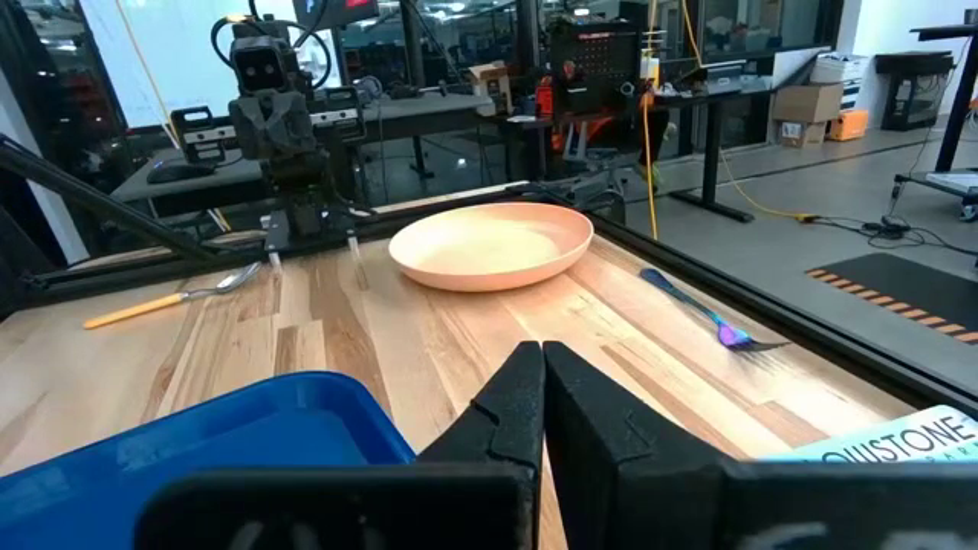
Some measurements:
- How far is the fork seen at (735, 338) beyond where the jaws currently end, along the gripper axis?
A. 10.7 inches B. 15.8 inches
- A. 10.7 inches
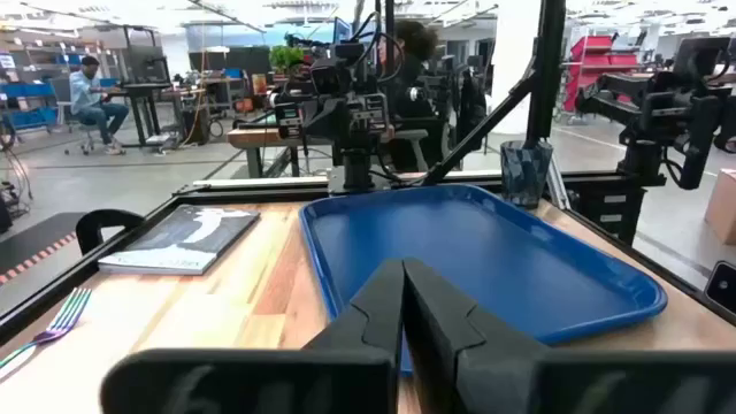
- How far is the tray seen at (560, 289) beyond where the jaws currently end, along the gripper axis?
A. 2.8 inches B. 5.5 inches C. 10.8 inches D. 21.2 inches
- C. 10.8 inches
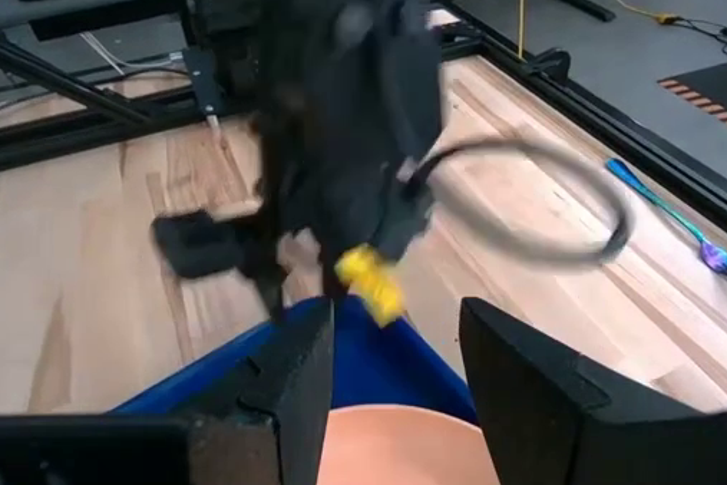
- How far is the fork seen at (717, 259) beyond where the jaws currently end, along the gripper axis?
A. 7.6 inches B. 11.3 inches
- B. 11.3 inches
